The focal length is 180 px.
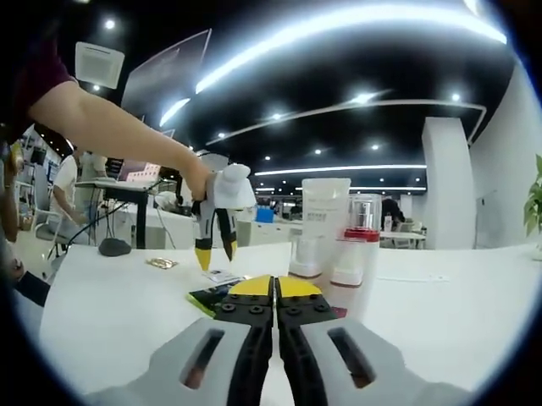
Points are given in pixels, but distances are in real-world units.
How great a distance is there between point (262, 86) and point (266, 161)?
9.192ft

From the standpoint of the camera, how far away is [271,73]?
206.2 cm

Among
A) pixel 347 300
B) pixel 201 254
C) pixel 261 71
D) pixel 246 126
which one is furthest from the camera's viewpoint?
pixel 246 126

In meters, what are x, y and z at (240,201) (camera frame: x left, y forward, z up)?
(0.056, 0.289, -0.005)

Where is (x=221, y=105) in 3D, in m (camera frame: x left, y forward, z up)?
(0.994, 2.923, 1.748)

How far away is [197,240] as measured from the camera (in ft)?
0.983

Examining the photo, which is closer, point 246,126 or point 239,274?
point 239,274

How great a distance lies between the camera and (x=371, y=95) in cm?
201.9

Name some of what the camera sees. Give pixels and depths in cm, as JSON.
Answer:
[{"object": "upright bottles", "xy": [339, 241], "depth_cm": 17.2}]

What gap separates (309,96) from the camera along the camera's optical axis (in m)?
2.438

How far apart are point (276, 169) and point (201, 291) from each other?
15.853 ft

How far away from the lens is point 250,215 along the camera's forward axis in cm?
329.6

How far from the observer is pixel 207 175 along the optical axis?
29.7cm

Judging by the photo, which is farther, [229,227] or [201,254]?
[229,227]

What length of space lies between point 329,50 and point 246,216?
3003mm

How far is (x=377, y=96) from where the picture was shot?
2.005 m

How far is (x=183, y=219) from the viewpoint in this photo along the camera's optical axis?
6.231 feet

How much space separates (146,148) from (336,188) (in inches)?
11.08
